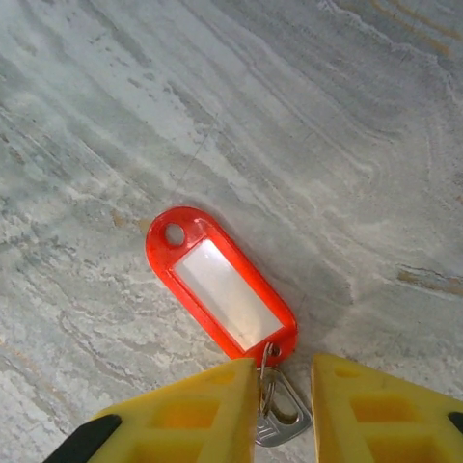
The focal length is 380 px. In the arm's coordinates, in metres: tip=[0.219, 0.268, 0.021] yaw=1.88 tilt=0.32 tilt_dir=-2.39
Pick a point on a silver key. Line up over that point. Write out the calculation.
Silver key: at (281, 417)
Spot straight below the gripper: (288, 362)
Offset right in the image ≈ -0.002 m
Offset up in the image ≈ -0.017 m
Image right, in the arm's axes = (cos(yaw), sin(yaw)) = (cos(1.88), sin(1.88)) = (-0.304, 0.953)
Image up, in the arm's axes = (-sin(yaw), cos(yaw)) = (-0.953, -0.304)
Move = offset right · image right + offset up · image up = -0.002 · (-0.304, 0.953) + (-0.017) · (-0.953, -0.304) = (0.017, 0.003) m
Goal = tip + move = (0.219, 0.268) + (0.017, 0.003) = (0.236, 0.271) m
Length of the move = √(0.017² + 0.003²) = 0.017 m
Lined up already (within 0.02 m)? 0.017 < 0.02, so yes
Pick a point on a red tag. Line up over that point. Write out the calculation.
Red tag: at (221, 281)
Spot straight below the gripper: (288, 362)
Offset right in the image ≈ -0.017 m
Offset up in the image ≈ 0.022 m
Image right, in the arm's axes = (cos(yaw), sin(yaw)) = (cos(1.88), sin(1.88)) = (-0.304, 0.953)
Image up, in the arm's axes = (-sin(yaw), cos(yaw)) = (-0.953, -0.304)
Move = offset right · image right + offset up · image up = -0.017 · (-0.304, 0.953) + 0.022 · (-0.953, -0.304) = (-0.016, -0.023) m
Goal = tip + move = (0.219, 0.268) + (-0.016, -0.023) = (0.203, 0.245) m
Length of the move = √((-0.016)² + (-0.023)²) = 0.028 m
Lined up already (within 0.02 m)? 0.028 ≥ 0.02, so no
